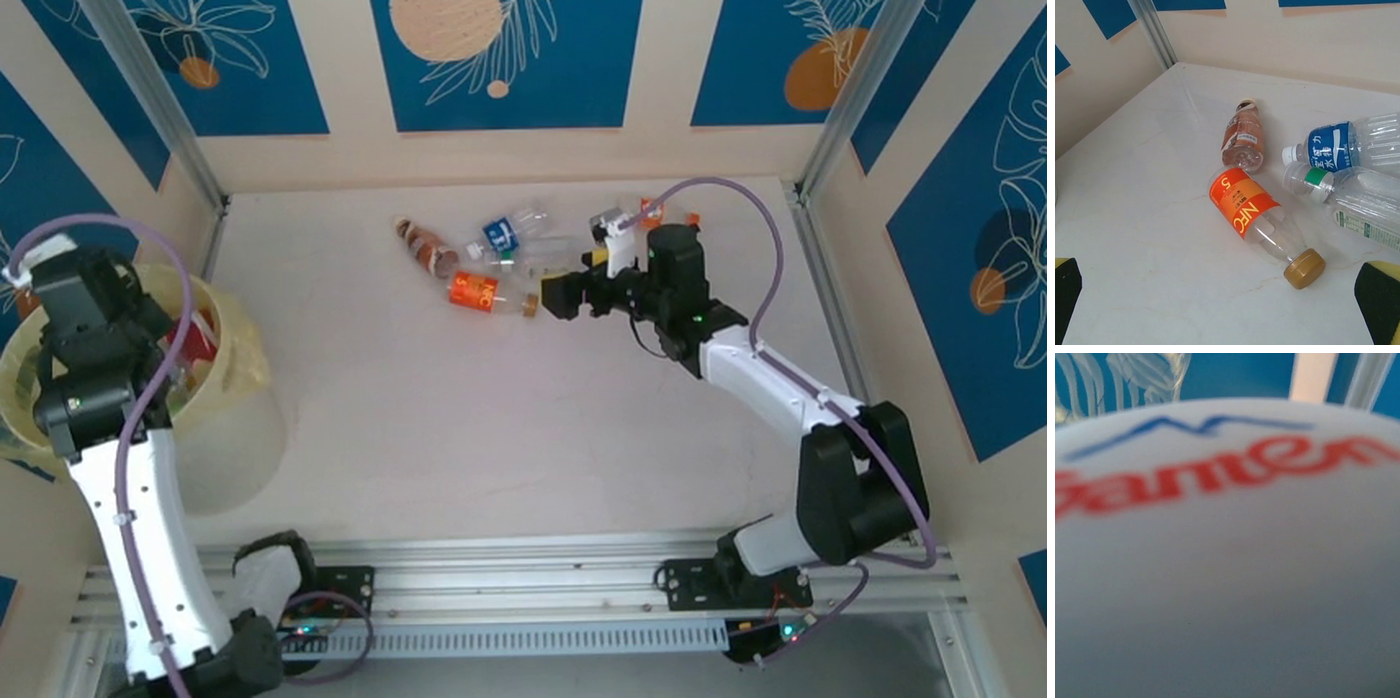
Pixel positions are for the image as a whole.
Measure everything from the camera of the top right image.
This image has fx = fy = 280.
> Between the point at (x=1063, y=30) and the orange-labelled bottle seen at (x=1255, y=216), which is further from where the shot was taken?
Farther: the point at (x=1063, y=30)
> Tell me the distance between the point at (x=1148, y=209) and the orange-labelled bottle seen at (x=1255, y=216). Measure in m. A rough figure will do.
Somewhere around 0.20 meters.
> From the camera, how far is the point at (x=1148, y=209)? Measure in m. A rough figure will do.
Close to 0.43 meters.
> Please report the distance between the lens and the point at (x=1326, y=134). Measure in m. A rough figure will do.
The point at (x=1326, y=134) sits about 0.34 meters away.
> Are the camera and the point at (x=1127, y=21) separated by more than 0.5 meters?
Yes
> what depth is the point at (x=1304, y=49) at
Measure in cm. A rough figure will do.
It's roughly 50 centimeters from the lens.
